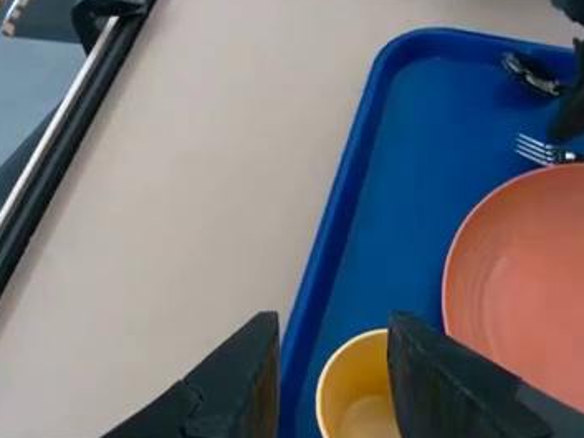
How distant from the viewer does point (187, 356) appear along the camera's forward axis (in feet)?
1.352

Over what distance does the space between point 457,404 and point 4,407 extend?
1.410 ft

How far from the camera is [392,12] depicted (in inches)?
23.20

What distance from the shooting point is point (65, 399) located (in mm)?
403

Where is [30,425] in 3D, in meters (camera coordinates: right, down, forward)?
(-0.198, 0.156, 0.394)

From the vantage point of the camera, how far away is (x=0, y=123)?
5.595ft

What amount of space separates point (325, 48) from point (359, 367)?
36.1 centimetres

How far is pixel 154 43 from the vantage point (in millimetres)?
590

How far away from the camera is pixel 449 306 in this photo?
0.374m

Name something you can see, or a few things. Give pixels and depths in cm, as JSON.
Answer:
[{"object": "cup", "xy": [373, 418], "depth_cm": 36.4}]

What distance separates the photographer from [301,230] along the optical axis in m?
0.461

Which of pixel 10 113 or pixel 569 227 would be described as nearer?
pixel 569 227

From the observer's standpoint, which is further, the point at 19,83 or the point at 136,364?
the point at 19,83

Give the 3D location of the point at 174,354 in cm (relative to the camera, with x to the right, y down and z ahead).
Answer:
(-9.2, 10.6, 41.4)

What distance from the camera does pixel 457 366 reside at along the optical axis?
0.079m

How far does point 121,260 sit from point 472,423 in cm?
42.8

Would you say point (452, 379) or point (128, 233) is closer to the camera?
point (452, 379)

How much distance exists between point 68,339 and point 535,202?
38.6 cm
